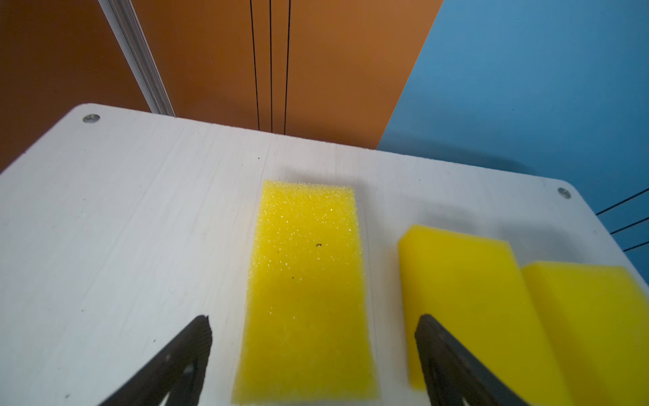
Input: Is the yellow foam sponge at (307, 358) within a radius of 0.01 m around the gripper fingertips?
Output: No.
